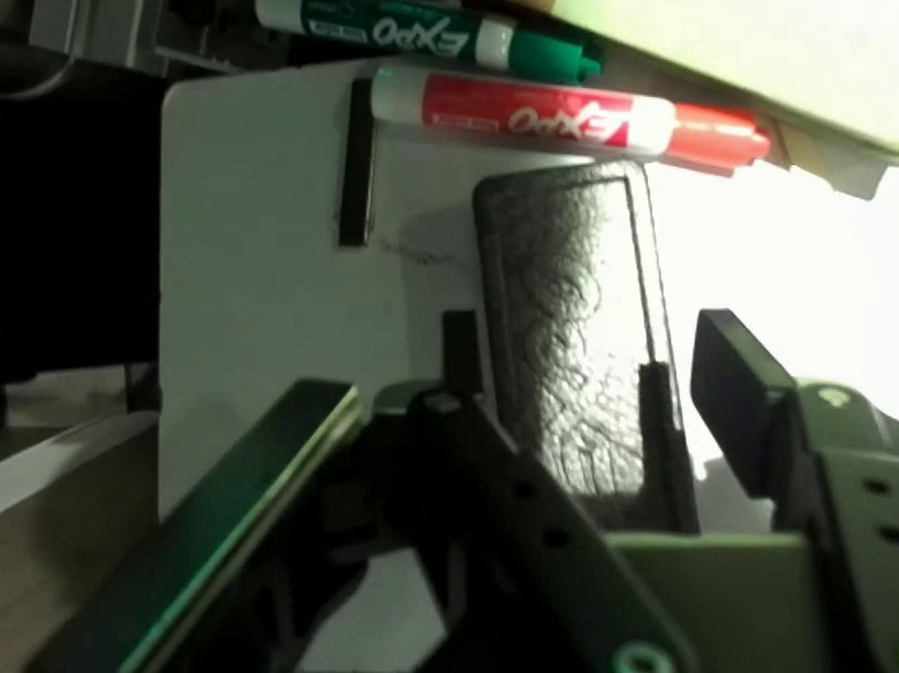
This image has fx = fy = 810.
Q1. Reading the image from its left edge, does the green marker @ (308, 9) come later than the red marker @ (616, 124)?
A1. no

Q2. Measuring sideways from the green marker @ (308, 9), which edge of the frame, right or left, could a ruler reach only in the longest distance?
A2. right

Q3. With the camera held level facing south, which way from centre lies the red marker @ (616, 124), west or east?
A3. west

